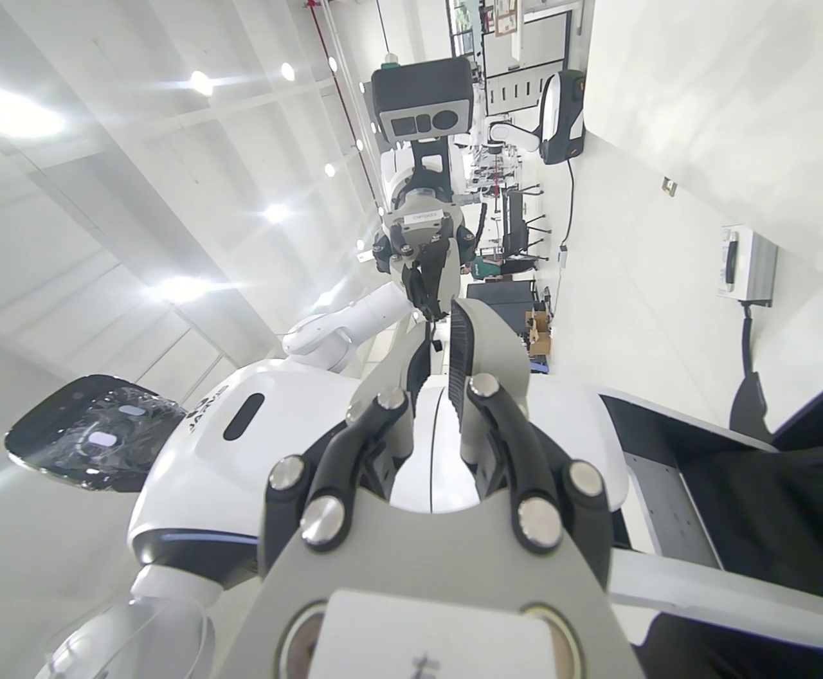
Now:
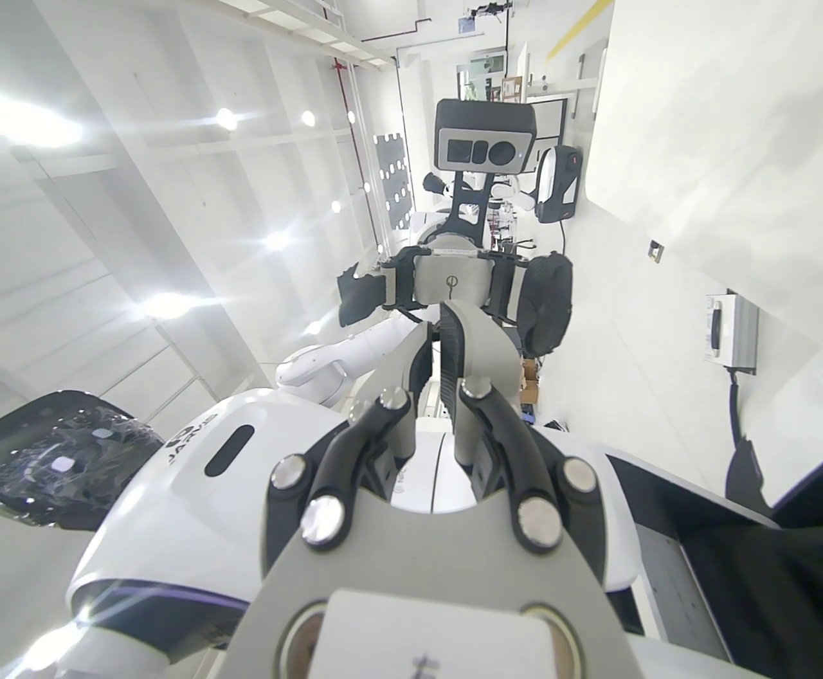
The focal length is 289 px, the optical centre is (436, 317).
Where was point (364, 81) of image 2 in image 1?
[342, 18]
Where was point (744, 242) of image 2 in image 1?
[738, 161]
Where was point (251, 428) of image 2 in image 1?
[261, 396]
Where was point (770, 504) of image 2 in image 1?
[771, 430]
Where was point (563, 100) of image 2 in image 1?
[567, 13]
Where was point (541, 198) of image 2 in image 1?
[546, 135]
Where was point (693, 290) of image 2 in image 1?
[710, 223]
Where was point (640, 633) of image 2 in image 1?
[629, 548]
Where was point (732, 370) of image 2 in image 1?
[746, 304]
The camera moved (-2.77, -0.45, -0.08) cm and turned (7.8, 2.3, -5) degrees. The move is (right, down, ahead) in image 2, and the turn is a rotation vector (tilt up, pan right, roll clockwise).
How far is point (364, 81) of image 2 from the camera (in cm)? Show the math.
In image 1: (342, 18)
Lens distortion: small
Corrected for the turn = (342, 18) rotated by (-7.8, -2.3, 5) degrees = (363, 81)
Parallax in x = 363 - 364 = -1 px, too small to triangulate
Estimated depth ~ 635.4 cm
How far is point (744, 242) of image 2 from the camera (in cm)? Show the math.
In image 1: (738, 161)
Lens distortion: small
Corrected for the turn = (738, 161) rotated by (-7.8, -2.3, 5) degrees = (709, 237)
Parallax in x = 709 - 744 = -35 px
Pixels from centre = 709 - 436 = 273 px
Depth = (focal length * move right - pixels from centre * move ahead) / parallax = (289 * (-2.77) - 273 * (-0.08)) / (-35) = (-800.53 - (-21.84)) / (-35) = -778.69 / (-35) = 22.2 cm
